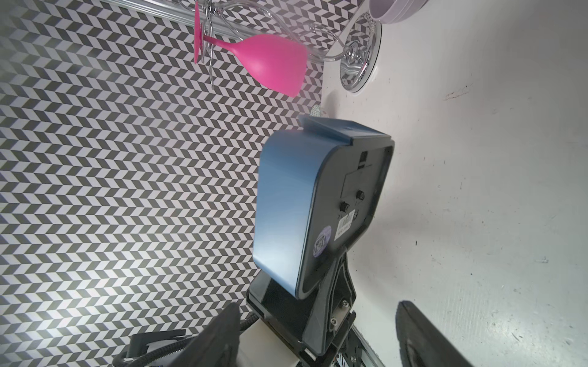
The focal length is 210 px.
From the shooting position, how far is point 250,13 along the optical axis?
596mm

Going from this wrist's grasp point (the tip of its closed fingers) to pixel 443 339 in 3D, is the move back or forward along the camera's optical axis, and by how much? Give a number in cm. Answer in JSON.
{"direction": "back", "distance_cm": 3.0}

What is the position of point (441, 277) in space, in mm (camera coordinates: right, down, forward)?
(172, 101, 250)

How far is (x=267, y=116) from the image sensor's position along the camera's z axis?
0.662 metres

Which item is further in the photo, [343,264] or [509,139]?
[509,139]

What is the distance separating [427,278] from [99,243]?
731mm

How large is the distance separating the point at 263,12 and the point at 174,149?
436 millimetres

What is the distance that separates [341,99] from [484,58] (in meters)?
0.298

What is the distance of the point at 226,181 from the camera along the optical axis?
0.636m

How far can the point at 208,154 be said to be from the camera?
60.8 centimetres

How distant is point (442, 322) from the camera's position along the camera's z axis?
0.248 metres

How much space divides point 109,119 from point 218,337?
0.661 meters

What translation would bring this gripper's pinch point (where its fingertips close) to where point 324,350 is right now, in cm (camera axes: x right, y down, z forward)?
(1.8, 6.4, 6.1)

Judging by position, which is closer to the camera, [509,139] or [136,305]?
[509,139]

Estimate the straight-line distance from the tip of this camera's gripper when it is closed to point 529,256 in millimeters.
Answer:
215

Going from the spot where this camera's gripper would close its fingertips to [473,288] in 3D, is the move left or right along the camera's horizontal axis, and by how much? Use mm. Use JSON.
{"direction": "right", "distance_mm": 183}

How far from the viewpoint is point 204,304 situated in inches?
25.61

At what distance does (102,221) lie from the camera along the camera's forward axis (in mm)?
525

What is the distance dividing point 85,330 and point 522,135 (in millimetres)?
926

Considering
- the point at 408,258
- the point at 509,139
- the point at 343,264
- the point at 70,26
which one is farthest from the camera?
the point at 70,26

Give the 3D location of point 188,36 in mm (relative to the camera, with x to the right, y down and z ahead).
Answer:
(-303, -385, 556)

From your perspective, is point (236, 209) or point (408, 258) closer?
point (408, 258)

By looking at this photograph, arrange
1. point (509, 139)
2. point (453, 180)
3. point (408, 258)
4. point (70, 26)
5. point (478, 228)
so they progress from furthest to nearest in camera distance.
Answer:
point (70, 26)
point (408, 258)
point (453, 180)
point (478, 228)
point (509, 139)

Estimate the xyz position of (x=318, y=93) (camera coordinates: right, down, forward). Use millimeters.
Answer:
(62, -302, 696)

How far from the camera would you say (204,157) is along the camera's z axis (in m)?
0.604

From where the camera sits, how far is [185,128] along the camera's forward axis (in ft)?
1.893

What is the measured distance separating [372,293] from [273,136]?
35.5 centimetres
